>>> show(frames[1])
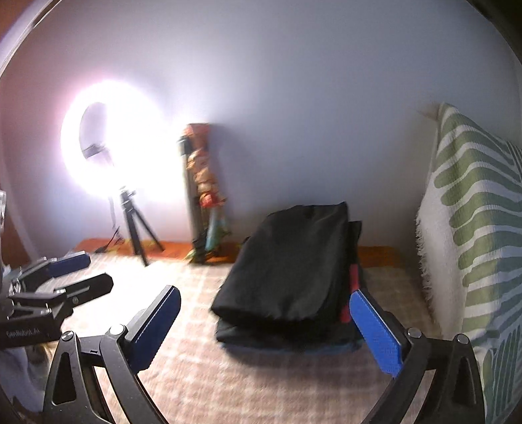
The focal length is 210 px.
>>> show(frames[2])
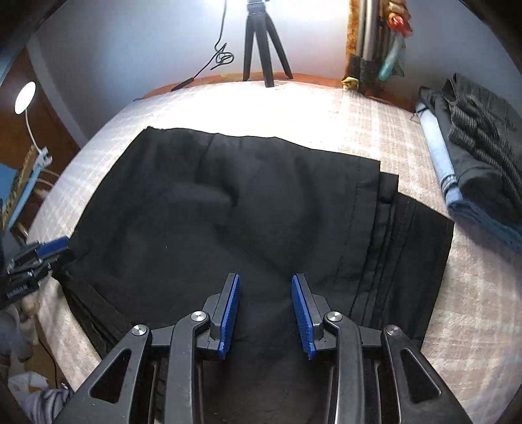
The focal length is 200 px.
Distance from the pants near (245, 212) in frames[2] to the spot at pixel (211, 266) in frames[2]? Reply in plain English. Estimated: 4.5 cm.
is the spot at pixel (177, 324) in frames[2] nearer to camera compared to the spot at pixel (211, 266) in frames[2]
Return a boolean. True
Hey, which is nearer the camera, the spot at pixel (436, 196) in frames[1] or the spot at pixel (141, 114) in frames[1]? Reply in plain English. The nearer one is the spot at pixel (436, 196) in frames[1].
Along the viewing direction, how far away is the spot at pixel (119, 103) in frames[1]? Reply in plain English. Looks like 37.1 cm.
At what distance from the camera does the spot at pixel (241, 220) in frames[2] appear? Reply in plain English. Estimated at 14.3 cm.
